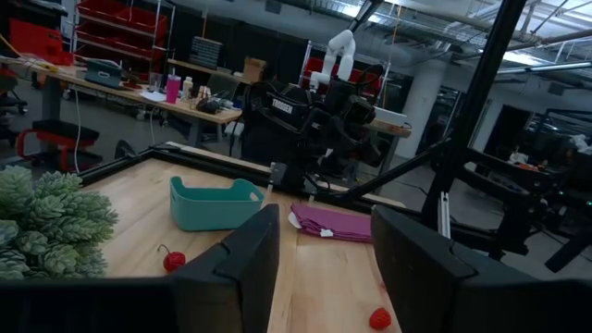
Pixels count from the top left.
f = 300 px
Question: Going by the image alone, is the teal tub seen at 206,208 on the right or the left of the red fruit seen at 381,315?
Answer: Left.

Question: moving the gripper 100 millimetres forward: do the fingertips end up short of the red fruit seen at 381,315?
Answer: Yes.

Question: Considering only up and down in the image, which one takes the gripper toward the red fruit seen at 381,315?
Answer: Down.

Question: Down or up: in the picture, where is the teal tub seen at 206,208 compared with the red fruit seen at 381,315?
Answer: Up.

